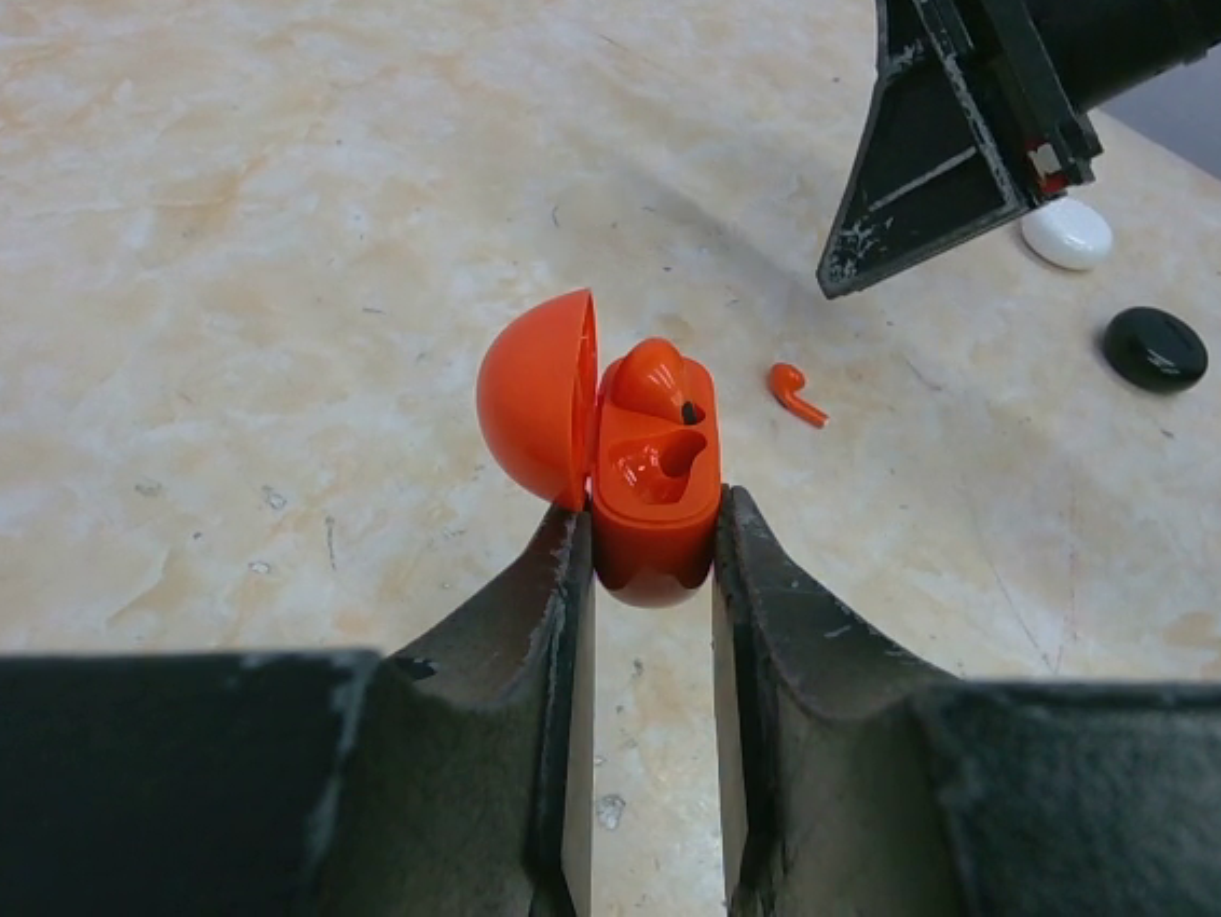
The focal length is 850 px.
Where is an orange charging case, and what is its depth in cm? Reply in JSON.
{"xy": [561, 432], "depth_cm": 12.1}
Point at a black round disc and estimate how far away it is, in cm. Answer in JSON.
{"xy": [1150, 346], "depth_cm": 40.5}
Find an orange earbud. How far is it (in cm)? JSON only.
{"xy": [786, 378], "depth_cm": 35.3}
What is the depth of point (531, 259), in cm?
37.4
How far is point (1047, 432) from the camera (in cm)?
37.8
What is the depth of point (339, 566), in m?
0.267
